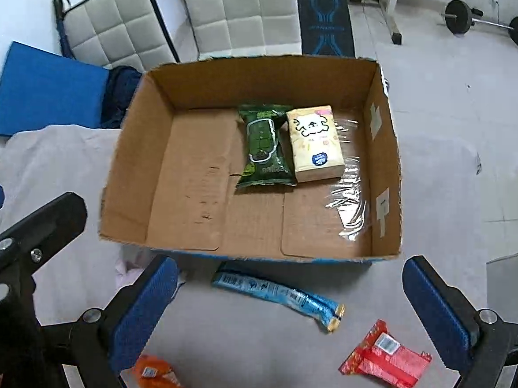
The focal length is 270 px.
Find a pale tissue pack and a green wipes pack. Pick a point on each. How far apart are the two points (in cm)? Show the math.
Pale tissue pack: pixel (315, 145), depth ~ 33.5 cm
Green wipes pack: pixel (265, 152), depth ~ 34.7 cm
Gap in the image plane ~ 6.4 cm
Depth gap = 34.7 - 33.5 = 1.2 cm
Straight-line distance = sqrt(gap in the image plane**2 + depth gap**2) = sqrt(6.4**2 + 1.2**2) = 6.5 cm
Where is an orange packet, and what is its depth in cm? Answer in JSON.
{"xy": [161, 378], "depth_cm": 24.9}
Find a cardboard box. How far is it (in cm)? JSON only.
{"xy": [128, 163], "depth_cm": 31.1}
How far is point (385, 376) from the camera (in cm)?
24.5
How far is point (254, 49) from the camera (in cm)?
91.2
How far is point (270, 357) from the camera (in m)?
0.288
